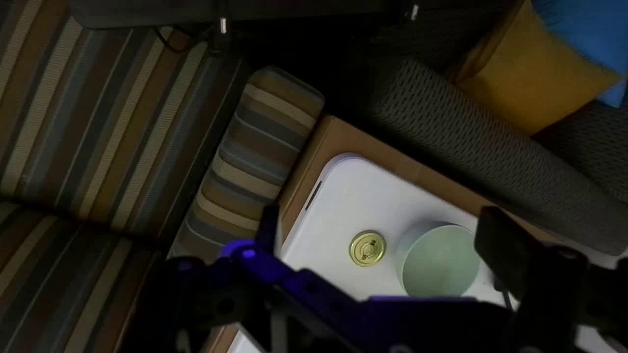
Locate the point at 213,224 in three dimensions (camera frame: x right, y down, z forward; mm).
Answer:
(-174, 79, 619)

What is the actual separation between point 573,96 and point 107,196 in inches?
39.24

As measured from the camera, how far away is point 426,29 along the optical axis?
79.0 cm

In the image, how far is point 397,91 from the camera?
2.138ft

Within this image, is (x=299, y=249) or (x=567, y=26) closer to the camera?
(x=299, y=249)

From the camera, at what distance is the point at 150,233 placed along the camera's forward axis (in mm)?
804

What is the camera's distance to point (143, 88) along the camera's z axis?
0.728 m

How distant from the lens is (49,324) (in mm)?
583

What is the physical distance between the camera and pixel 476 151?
2.370ft

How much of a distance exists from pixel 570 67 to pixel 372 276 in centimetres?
56.3

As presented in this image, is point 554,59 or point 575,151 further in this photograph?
point 575,151

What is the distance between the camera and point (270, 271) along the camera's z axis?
0.105 meters

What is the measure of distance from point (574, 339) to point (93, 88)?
2.703 ft

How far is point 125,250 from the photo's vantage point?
0.729 metres

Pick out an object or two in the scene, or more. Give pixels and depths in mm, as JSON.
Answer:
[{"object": "green bowl", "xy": [441, 262], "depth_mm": 665}, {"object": "lid", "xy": [368, 248], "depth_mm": 637}]

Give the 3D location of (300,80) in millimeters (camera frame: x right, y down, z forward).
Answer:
(-26, -171, 631)

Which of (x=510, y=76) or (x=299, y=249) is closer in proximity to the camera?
(x=299, y=249)

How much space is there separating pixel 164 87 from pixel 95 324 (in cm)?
45.8
